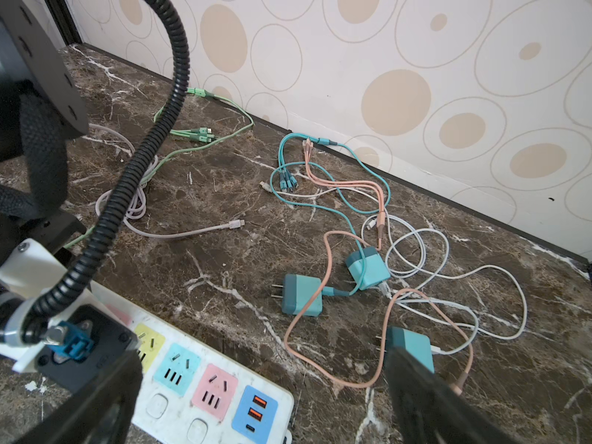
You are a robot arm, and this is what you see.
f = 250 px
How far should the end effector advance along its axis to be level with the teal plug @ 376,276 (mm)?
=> 193 mm more.
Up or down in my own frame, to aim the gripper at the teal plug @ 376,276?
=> Move down.
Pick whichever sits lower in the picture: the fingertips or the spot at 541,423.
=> In the picture, the spot at 541,423 appears lower than the fingertips.
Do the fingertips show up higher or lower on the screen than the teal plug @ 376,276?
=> The fingertips are lower in the image.
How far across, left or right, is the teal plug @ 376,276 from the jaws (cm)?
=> Something like 14.9 cm right.
